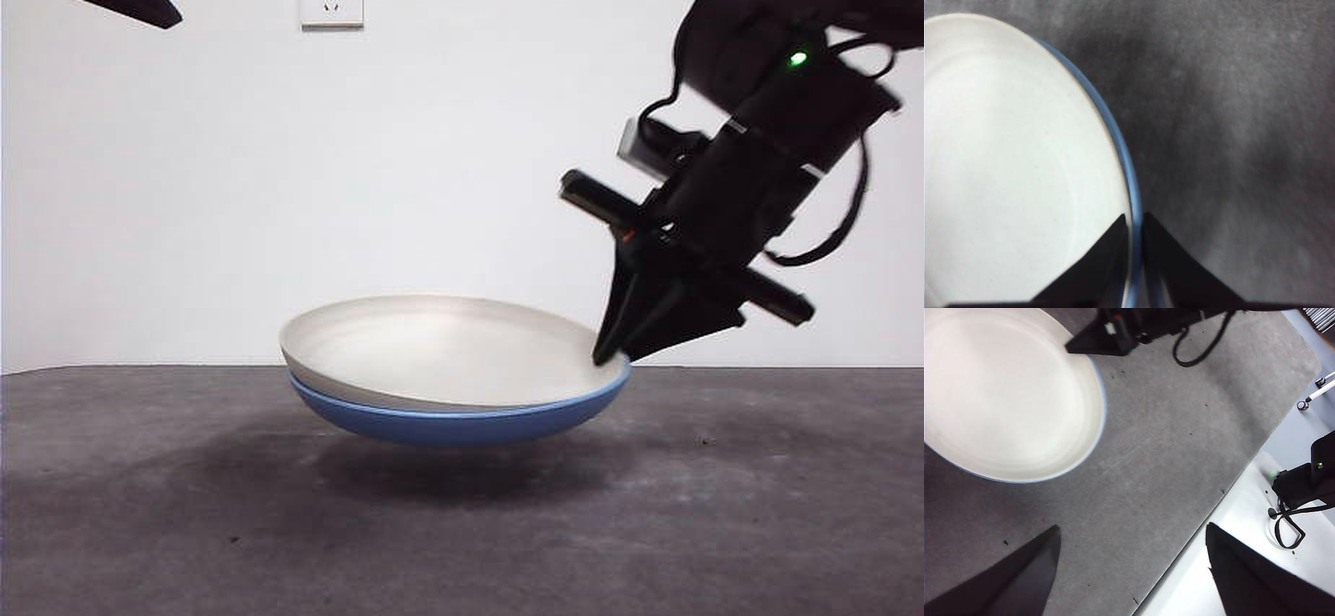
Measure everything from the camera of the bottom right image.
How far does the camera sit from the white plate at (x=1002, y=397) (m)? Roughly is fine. 0.29 metres
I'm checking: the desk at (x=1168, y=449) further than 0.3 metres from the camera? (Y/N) Y
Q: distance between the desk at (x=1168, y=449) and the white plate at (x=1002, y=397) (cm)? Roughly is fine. 25 centimetres
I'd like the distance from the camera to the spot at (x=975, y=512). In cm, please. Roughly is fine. 30 centimetres
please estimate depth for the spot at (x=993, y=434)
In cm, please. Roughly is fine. 28 centimetres
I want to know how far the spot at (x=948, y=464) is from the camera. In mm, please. 302 millimetres
